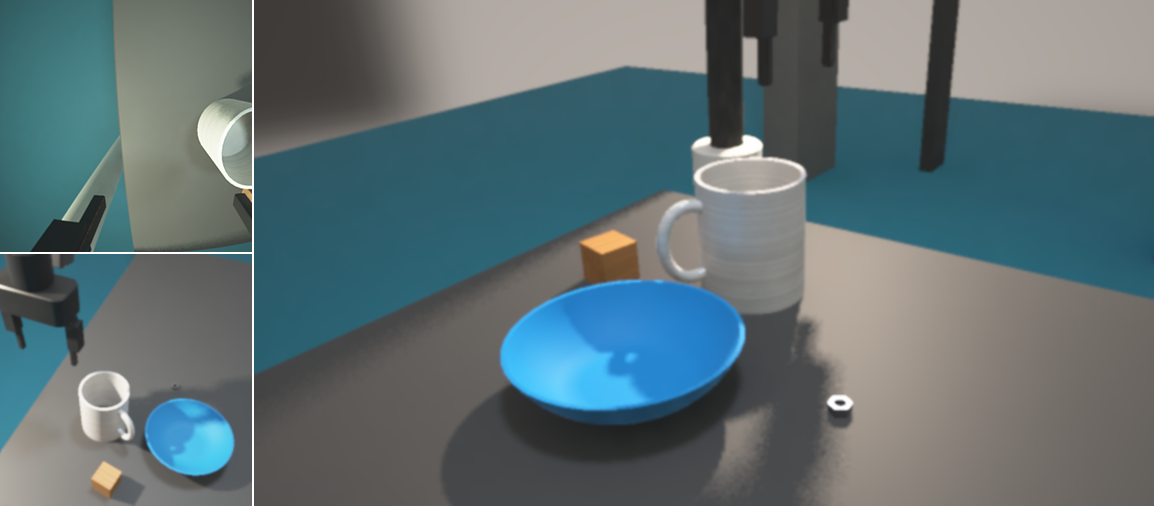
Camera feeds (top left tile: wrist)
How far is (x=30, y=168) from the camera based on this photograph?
1.344 m

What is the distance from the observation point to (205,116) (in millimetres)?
244

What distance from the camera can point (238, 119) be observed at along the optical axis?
0.838ft

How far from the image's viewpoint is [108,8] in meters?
1.067

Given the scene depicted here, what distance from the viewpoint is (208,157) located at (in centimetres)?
27.6

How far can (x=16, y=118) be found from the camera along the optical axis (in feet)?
4.215

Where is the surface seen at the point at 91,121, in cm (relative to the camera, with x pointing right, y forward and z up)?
(-20.2, 121.0, 2.5)

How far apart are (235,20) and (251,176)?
0.210 m

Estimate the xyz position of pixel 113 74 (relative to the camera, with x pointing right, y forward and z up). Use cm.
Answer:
(-7.6, 113.9, 28.8)

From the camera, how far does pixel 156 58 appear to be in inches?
10.26

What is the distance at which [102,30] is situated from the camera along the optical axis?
3.603 ft

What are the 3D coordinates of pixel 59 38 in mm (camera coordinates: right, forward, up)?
(-416, 1141, 526)

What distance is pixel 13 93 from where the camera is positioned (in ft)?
4.112
